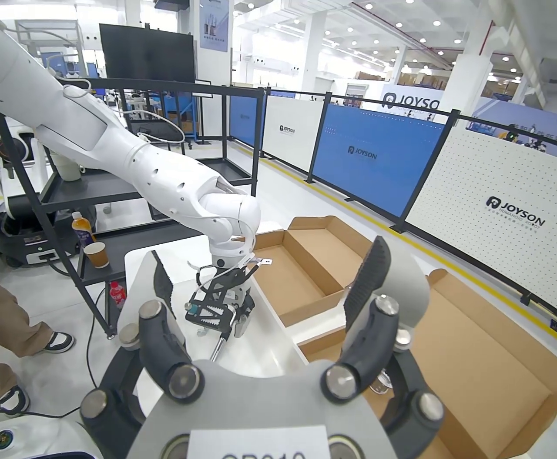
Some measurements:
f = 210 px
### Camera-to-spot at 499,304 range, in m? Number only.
1.34

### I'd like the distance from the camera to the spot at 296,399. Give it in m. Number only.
0.06

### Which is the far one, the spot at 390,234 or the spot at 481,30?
spot at 481,30

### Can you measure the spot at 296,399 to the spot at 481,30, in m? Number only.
5.19

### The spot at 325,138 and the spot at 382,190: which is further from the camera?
spot at 325,138

